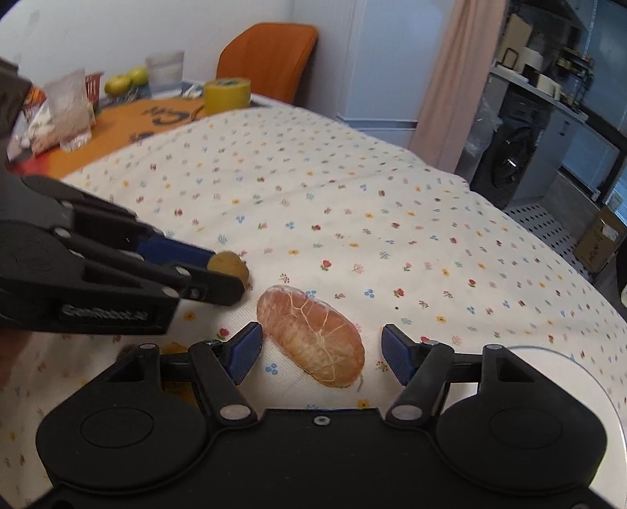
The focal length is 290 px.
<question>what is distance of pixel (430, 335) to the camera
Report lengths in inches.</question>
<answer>It's about 6.9 in away.</answer>
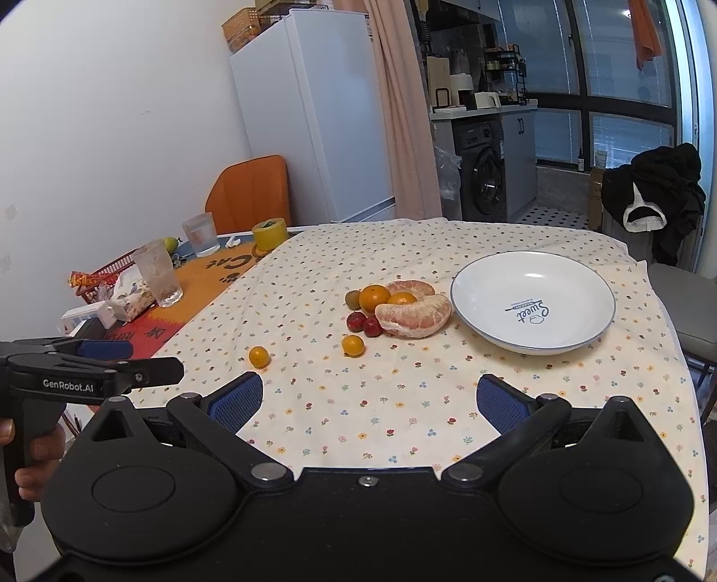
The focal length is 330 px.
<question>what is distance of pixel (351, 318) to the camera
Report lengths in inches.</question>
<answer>It's about 16.5 in away.</answer>
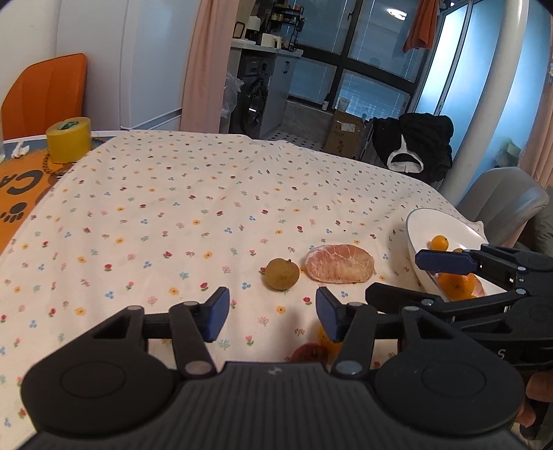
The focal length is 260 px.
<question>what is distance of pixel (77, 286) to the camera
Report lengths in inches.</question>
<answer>It's about 6.1 in away.</answer>
